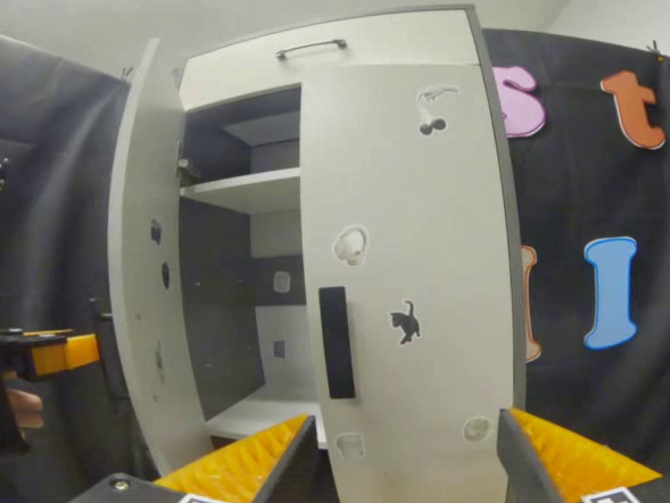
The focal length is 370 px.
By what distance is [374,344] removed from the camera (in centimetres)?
45.8

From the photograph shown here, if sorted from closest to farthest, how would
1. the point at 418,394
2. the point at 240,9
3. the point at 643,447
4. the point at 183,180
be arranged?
the point at 418,394 → the point at 183,180 → the point at 643,447 → the point at 240,9

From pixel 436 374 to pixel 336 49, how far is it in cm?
58.7

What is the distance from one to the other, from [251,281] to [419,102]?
1.844ft

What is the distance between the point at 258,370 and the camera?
31.41 inches

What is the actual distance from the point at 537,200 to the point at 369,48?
0.550 m

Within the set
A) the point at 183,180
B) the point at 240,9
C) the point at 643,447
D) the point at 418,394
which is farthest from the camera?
the point at 240,9

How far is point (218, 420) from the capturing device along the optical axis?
1.893 ft

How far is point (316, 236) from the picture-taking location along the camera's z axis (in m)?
0.468

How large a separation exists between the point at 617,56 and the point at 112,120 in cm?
149.9

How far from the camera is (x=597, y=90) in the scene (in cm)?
70.6

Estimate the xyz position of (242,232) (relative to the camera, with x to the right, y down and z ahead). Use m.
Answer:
(-0.206, -0.048, 0.793)

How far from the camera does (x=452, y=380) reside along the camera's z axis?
0.433 meters

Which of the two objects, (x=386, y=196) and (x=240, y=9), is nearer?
(x=386, y=196)

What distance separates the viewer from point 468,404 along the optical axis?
424 millimetres

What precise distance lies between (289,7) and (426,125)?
6.380ft

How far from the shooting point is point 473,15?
1.541 ft

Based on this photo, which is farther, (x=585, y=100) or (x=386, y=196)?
(x=585, y=100)

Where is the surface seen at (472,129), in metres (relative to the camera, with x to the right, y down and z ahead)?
(0.180, -0.192, 0.443)

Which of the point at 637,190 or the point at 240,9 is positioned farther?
the point at 240,9

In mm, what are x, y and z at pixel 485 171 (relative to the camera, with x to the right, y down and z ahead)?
(193, -123, 439)

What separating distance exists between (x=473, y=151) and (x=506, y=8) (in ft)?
7.495

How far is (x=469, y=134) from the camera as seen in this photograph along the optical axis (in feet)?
1.457
